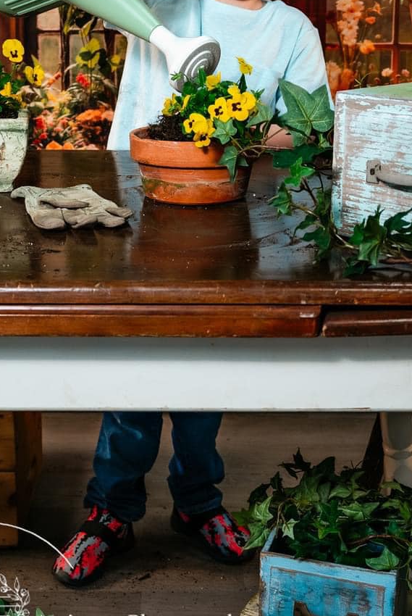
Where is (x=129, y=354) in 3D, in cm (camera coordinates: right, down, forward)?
(-8, 5, 111)

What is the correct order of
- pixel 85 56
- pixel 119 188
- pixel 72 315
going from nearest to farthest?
pixel 72 315 < pixel 119 188 < pixel 85 56

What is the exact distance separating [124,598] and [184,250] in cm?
91

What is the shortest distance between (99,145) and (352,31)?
803 mm

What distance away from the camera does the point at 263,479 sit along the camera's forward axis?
93.9 inches

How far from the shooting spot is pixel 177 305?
3.41 ft

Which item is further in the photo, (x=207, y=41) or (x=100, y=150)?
(x=100, y=150)

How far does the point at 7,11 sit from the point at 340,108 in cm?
57

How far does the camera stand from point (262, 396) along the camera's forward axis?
1122 mm

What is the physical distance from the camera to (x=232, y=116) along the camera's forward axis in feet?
4.40

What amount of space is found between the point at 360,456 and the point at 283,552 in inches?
46.3

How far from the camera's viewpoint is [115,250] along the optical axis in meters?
1.20

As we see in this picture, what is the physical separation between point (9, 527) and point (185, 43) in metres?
1.05

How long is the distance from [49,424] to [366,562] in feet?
5.06

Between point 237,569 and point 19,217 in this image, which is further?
point 237,569

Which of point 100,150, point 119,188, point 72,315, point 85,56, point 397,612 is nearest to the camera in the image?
point 72,315

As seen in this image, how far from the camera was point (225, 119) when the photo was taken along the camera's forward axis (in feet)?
4.40

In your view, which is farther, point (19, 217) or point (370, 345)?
point (19, 217)

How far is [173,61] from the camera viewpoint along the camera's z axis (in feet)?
4.56

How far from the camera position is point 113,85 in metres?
3.12

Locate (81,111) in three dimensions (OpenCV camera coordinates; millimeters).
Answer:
(-363, -570, 3121)

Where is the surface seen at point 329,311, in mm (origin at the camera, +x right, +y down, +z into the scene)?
(120, 3, 1053)

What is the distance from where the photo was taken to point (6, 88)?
4.66 ft
